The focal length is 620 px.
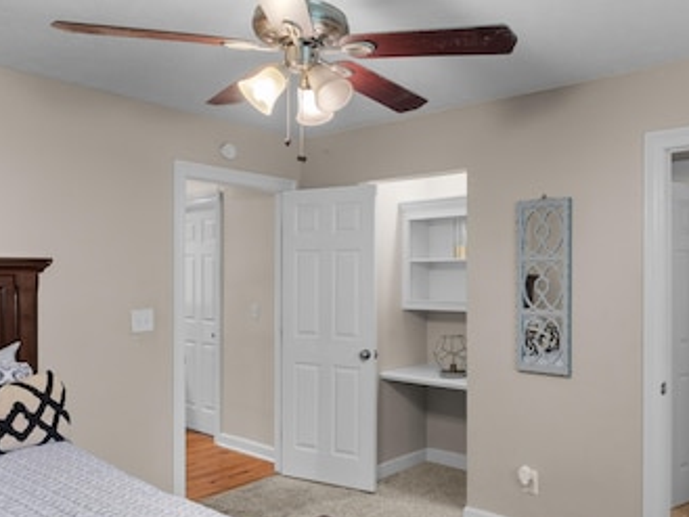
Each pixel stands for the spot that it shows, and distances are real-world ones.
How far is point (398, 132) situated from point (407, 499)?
90.8 inches

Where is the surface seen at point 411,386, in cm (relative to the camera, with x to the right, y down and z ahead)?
(52, 96, 457)

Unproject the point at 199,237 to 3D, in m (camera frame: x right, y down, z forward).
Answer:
(-1.21, -0.17, 5.64)

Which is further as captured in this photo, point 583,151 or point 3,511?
point 583,151

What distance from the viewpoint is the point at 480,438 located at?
11.1 ft

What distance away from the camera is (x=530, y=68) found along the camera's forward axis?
2.87 metres

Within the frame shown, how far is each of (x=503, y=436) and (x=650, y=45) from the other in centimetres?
208

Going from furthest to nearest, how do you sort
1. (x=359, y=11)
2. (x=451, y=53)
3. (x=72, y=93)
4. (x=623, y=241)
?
(x=72, y=93) > (x=623, y=241) > (x=359, y=11) > (x=451, y=53)

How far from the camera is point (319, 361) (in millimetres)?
4198

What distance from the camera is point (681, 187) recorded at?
3514 millimetres

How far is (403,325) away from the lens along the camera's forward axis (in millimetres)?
4605

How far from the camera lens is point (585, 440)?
292 cm

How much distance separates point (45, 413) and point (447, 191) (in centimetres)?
305

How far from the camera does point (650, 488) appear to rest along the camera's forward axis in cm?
265

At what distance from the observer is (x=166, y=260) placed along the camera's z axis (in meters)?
3.76

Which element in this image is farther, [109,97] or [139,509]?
[109,97]

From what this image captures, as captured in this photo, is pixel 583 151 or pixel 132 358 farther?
pixel 132 358

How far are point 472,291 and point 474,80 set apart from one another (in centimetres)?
115

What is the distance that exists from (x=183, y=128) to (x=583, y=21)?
2407 millimetres

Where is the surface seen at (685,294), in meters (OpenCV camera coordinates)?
(2.09, 0.22, 3.54)

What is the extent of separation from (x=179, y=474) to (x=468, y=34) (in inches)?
119

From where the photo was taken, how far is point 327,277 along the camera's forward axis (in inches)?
164

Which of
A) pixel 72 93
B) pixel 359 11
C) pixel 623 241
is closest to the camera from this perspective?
pixel 359 11
